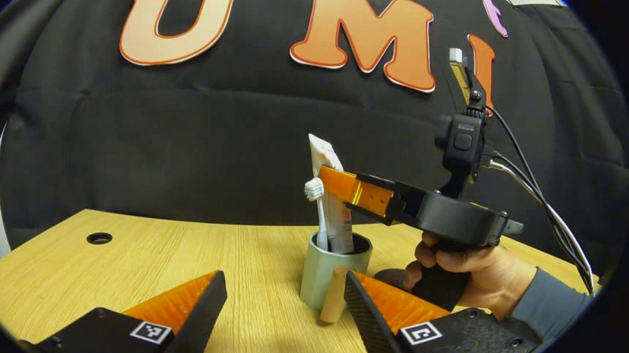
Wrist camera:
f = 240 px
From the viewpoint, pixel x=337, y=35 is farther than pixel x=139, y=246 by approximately four inches.
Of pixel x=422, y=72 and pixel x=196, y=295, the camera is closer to pixel x=196, y=295.
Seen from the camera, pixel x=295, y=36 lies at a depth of sixteen inches.
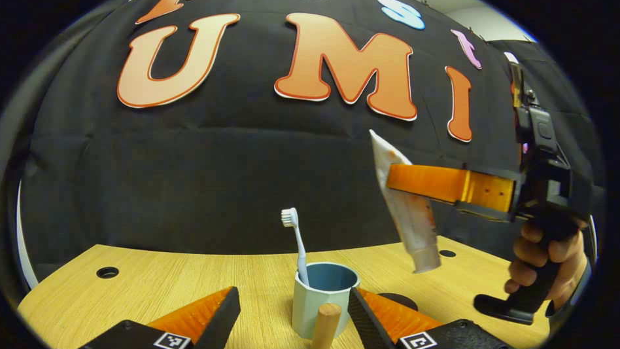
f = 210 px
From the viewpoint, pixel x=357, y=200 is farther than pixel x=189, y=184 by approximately five inches.
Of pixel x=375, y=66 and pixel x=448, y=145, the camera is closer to pixel x=375, y=66.
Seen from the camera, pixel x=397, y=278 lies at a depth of fifteen inches.
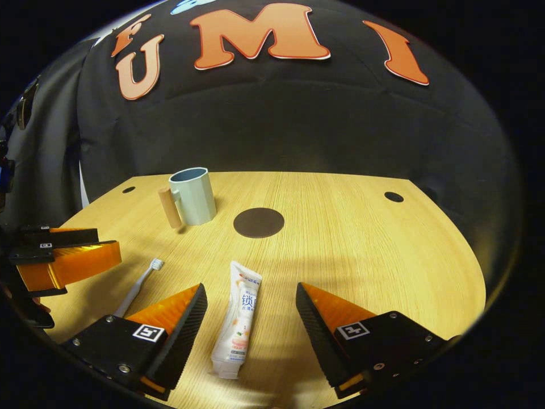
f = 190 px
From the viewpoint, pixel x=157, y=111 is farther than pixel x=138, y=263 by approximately nine inches.
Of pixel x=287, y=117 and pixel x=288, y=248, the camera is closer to pixel x=288, y=248.
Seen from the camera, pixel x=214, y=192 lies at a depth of sixteen inches.
